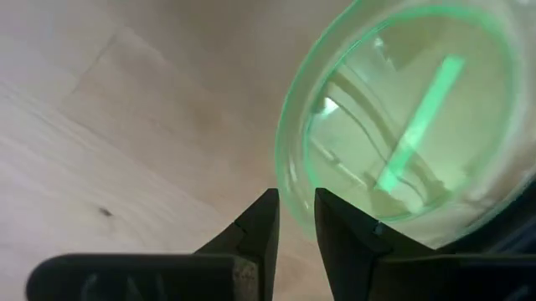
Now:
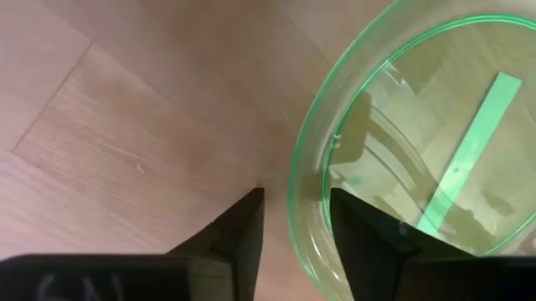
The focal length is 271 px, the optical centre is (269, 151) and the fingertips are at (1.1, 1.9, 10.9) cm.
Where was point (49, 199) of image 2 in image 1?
[89, 150]
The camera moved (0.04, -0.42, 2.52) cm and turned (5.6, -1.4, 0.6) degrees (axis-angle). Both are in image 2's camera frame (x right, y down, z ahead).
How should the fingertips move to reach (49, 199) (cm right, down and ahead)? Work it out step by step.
Same point in image 1: (89, 150)
Lens distortion: small
Corrected for the turn = (89, 150) rotated by (-5.6, 1.4, -0.6) degrees = (98, 178)
Disparity in x = 98 - 49 = 49 px
Pixels from centre = 98 - 269 = -171 px
Depth = (focal length * move right - pixels from centre * move ahead) / disparity = (271 * 0.04 - (-171) * 2.52) / 49 = (10.84 - (-430.92)) / 49 = 441.76 / 49 = 9.0 cm
Right of the camera = (x - centre x) * depth / focal length = (49 - 269) * 9.0 / 271 = -7.3 cm
Down from the camera = (y - centre y) * depth / focal length = (199 - 151) * 9.0 / 271 = 1.6 cm
Offset = (right, down, depth) - fingertips = (-7.3, 1.6, 9.0) - (1.1, 1.9, 10.9) = (-8.4, -0.3, -1.9) cm
Between the fingers? no
